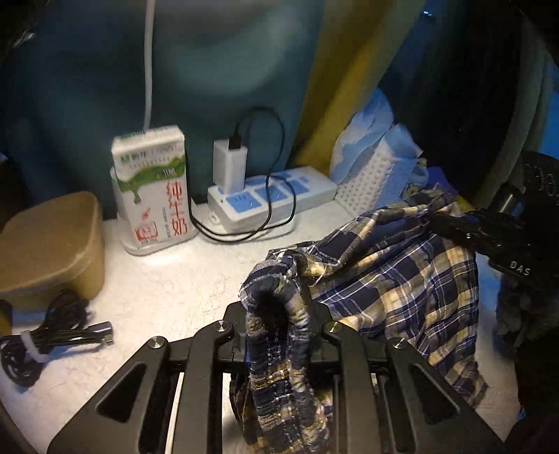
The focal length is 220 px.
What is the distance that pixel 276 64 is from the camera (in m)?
0.16

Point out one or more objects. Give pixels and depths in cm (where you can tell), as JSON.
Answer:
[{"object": "white tabletop", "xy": [168, 290], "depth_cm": 17.7}, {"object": "brown box", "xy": [49, 244]}, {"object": "power strip", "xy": [275, 198], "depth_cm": 26.7}, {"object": "milk carton", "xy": [154, 189], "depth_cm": 16.1}, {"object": "white basket", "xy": [370, 182], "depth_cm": 27.3}]

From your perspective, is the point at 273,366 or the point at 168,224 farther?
the point at 168,224

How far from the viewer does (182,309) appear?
168mm

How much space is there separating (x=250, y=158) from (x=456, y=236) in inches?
9.64

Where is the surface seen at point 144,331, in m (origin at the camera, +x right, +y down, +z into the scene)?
(-0.112, 0.084, 0.142)

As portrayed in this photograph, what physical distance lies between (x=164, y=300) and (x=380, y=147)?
11.81 inches

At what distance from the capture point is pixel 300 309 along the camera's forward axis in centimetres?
6.8

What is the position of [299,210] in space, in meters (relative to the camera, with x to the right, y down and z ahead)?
(0.030, -0.029, 0.293)

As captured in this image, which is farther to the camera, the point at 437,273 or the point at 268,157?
the point at 268,157

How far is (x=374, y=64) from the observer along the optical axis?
0.19 meters

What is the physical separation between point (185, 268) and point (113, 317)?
0.09m

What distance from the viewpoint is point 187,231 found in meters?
0.21

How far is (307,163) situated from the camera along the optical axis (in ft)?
1.10

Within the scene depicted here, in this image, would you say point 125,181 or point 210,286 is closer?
point 125,181

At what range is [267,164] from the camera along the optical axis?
28.4 centimetres

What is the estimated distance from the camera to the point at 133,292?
0.16 metres

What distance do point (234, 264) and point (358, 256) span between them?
0.417 ft
